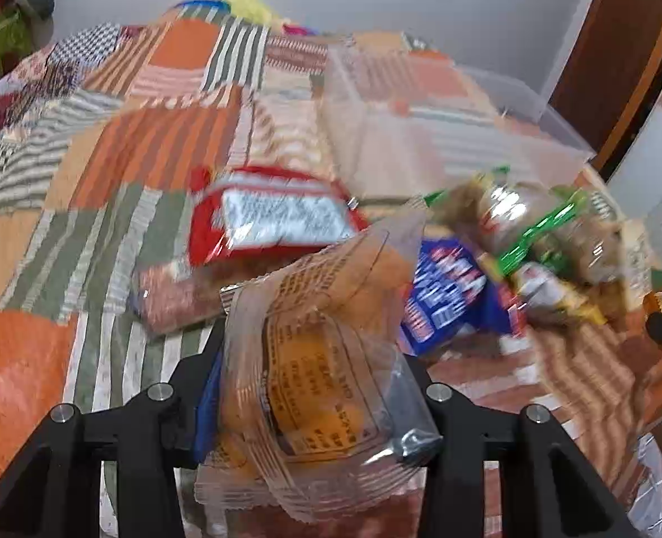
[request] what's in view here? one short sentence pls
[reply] Several packaged snacks, a clear plastic bin, a patchwork cover and black gripper fingers.
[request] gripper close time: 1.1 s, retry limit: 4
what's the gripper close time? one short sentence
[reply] The gripper close time is 1.1 s.
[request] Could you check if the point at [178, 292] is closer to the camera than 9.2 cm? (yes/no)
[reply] No
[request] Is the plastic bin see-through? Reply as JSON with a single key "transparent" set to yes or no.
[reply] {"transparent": "yes"}
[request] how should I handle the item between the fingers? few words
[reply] Grip lightly, avoid crushing it.
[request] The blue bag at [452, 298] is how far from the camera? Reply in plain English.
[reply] Roughly 16.6 cm.
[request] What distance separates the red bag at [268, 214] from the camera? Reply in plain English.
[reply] 19.4 cm or so.
